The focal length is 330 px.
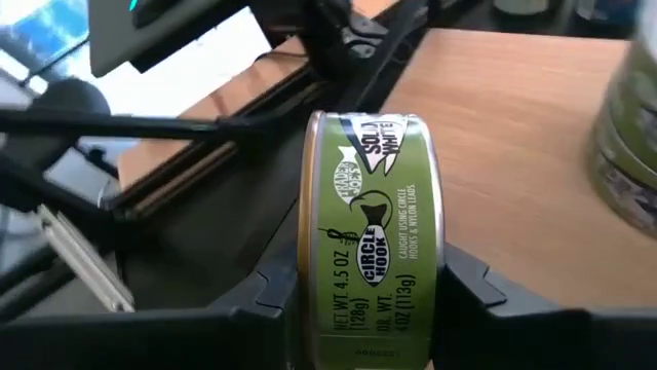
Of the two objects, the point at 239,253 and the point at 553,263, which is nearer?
the point at 553,263

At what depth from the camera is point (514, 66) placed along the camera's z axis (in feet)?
0.597

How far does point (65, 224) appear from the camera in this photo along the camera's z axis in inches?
14.20

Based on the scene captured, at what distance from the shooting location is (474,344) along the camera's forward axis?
0.211ft

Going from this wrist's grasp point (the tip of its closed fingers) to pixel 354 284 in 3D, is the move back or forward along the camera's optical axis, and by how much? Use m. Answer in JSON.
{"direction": "back", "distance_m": 0.032}

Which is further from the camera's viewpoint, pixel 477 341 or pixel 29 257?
pixel 29 257

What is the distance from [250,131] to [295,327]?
1.228ft

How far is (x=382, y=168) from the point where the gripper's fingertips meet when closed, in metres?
0.035

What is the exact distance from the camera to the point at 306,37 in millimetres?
383

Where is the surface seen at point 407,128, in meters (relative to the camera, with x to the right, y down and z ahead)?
(0.020, -0.016, 0.092)

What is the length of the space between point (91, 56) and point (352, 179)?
0.748m

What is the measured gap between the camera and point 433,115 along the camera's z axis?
0.182 meters

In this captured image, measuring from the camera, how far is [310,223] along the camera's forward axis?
80 mm

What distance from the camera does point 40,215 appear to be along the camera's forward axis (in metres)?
0.349

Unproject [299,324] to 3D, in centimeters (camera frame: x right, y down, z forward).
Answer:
(-0.8, 3.1, 7.4)

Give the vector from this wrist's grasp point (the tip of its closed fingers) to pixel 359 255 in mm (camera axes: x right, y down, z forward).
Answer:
(-5, -2, -32)

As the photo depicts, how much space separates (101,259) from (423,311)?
41.5 centimetres

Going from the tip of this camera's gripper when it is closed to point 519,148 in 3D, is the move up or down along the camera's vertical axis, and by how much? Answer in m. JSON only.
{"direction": "up", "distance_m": 0.036}

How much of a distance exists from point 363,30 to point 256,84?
0.183 m

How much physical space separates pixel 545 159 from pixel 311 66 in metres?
0.343

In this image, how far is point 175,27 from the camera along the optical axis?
23.42 inches

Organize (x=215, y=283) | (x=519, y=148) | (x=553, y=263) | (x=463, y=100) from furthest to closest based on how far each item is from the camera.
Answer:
(x=215, y=283) > (x=463, y=100) > (x=519, y=148) > (x=553, y=263)

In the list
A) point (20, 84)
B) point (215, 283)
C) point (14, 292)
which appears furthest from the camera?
point (20, 84)

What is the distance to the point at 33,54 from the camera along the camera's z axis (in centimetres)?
219.4

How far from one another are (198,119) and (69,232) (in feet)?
0.611

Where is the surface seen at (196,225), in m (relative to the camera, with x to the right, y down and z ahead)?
(-0.170, 0.049, 0.410)

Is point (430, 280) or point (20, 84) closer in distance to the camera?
point (430, 280)
